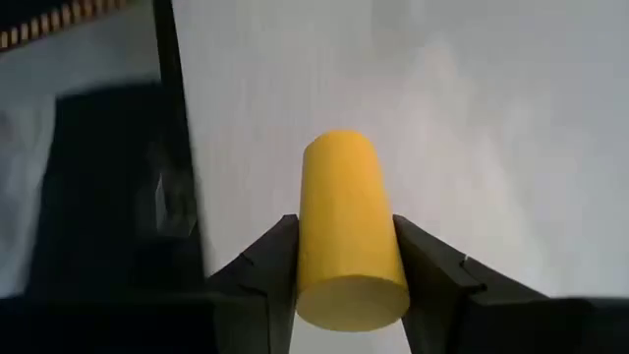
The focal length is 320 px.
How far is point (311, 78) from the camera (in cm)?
33.5
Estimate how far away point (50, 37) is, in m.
0.421
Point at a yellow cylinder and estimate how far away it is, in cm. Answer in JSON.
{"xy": [352, 289], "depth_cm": 7.7}
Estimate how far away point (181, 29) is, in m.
0.384
